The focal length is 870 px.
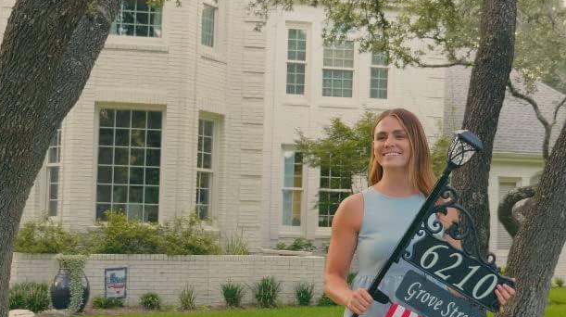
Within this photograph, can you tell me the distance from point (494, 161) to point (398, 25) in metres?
9.71

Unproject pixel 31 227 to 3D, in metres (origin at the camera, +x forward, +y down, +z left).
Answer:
(14.83, 1.17, 4.23)

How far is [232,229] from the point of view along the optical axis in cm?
1744

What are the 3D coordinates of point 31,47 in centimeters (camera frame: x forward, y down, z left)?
(441, -55, 124)

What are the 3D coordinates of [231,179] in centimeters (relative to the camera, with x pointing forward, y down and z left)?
(1747, 42, 103)

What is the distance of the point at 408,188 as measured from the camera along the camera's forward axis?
367cm

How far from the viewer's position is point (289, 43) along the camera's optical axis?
66.5ft

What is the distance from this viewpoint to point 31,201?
16115 mm

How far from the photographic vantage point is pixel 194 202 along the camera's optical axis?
1630 centimetres

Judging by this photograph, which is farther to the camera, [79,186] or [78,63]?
[79,186]

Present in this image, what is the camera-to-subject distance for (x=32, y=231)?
48.6 ft

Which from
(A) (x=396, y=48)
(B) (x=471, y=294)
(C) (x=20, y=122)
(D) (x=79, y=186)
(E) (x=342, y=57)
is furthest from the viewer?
(E) (x=342, y=57)

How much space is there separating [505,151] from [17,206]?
18150 millimetres

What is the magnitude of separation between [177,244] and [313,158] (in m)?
4.48

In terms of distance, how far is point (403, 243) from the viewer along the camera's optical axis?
3287 millimetres

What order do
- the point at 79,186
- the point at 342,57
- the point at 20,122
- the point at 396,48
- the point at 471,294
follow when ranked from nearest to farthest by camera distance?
1. the point at 471,294
2. the point at 20,122
3. the point at 396,48
4. the point at 79,186
5. the point at 342,57

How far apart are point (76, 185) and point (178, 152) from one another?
6.30 feet

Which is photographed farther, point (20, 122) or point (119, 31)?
point (119, 31)

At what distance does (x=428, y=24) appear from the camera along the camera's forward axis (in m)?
10.8

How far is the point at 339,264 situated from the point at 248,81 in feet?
47.3

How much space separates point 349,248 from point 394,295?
29cm

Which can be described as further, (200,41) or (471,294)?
(200,41)

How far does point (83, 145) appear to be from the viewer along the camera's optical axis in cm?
1570
